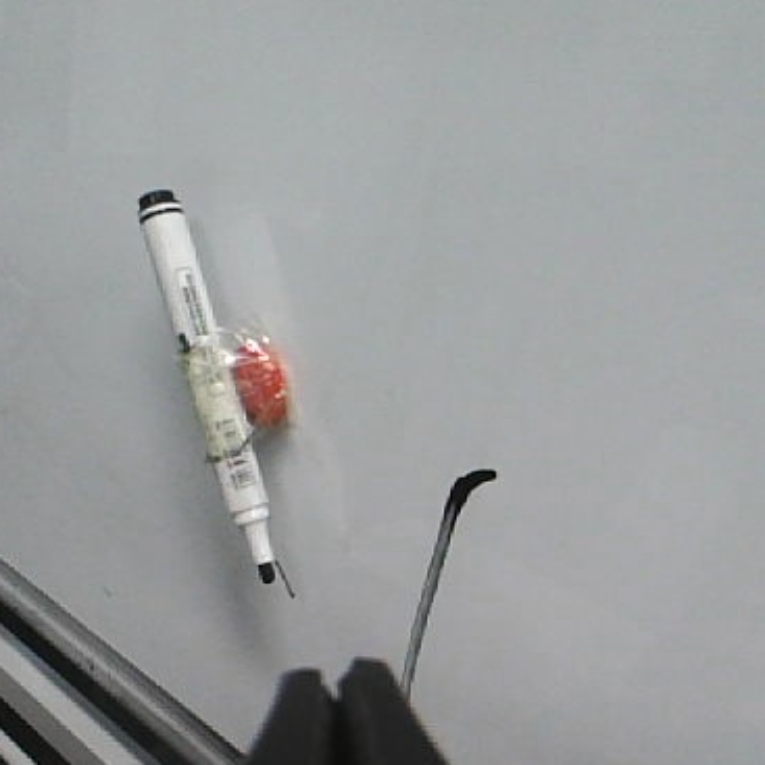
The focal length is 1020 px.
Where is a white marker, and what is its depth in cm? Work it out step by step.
Location: (163, 224)
Opposite edges: (156, 190), (272, 582)
Size in pixels = √((272 - 156)² + (582 - 190)²) = 409 px
Actual size ≈ 13.7 cm
Distance = focal length × actual size / size in pixels = 1020 × 13.7 / 409 = 34.2 cm
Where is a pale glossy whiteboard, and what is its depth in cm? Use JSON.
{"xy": [651, 255], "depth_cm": 24.8}
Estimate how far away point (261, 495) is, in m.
0.343
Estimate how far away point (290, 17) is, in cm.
31.5
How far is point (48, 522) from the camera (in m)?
0.468
